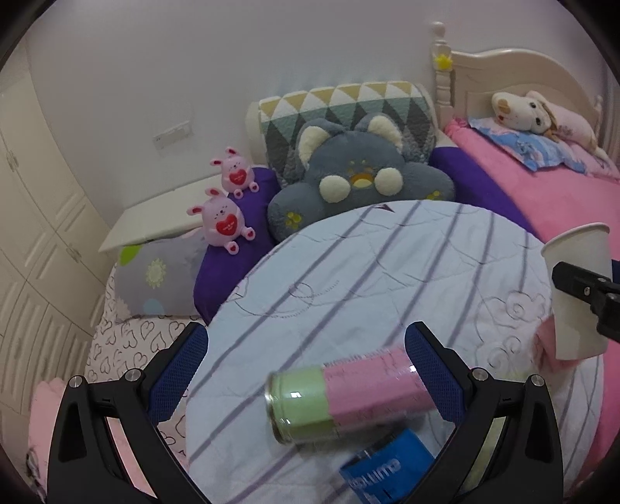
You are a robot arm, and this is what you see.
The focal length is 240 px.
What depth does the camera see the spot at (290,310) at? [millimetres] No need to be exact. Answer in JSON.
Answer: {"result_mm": 266}
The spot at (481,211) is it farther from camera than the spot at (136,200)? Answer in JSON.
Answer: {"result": false}
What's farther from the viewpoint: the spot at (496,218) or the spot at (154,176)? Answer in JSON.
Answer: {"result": "spot at (154,176)"}
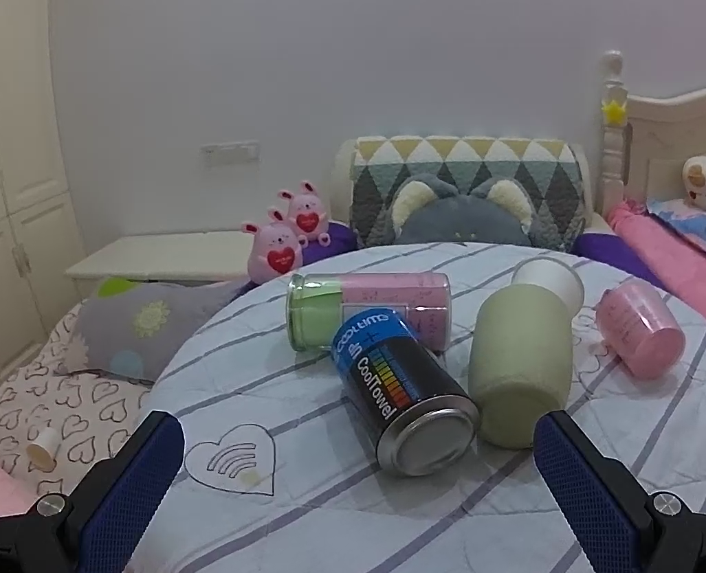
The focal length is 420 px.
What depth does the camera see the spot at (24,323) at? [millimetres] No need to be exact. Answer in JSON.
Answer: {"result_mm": 1438}
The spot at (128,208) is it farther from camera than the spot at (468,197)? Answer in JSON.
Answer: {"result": true}
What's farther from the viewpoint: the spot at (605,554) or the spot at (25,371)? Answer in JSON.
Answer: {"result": "spot at (25,371)"}
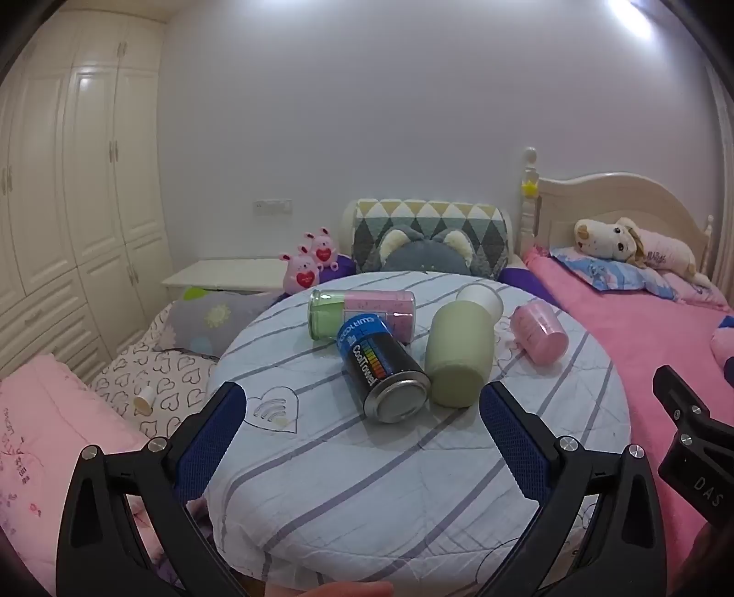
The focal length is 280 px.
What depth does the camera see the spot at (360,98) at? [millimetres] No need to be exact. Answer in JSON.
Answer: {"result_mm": 1057}
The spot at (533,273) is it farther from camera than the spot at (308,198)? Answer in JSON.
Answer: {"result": false}
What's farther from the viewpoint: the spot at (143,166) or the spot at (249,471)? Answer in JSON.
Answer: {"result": "spot at (143,166)"}
